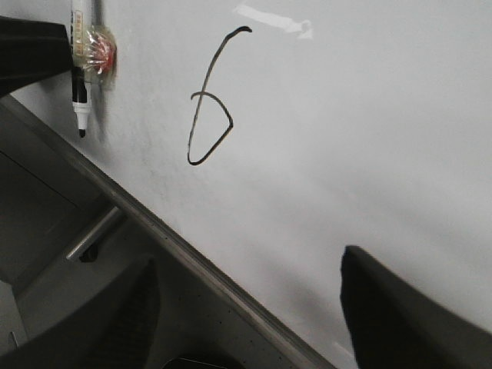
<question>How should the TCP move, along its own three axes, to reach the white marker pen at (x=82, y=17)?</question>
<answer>12.6 cm left; 8.3 cm up; 22.2 cm forward</answer>
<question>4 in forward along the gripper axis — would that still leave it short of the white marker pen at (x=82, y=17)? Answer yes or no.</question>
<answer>yes</answer>
